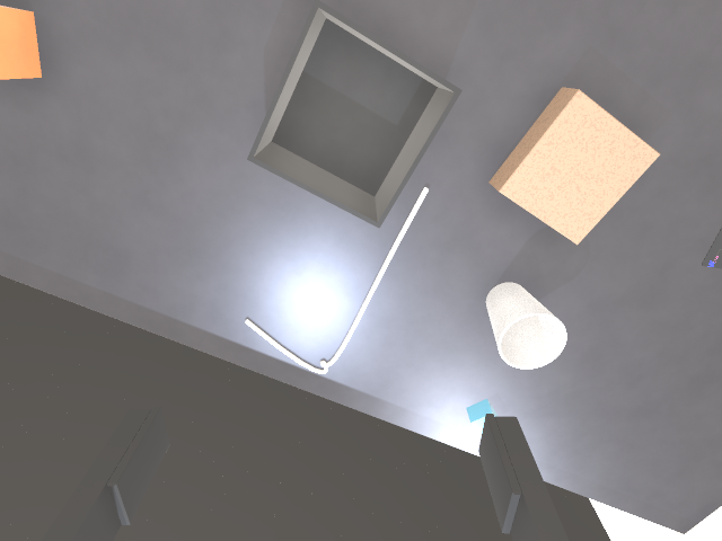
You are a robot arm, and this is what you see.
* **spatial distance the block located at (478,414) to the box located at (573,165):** 0.353 m
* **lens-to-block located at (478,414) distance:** 0.600 m
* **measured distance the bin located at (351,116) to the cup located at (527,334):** 0.323 m
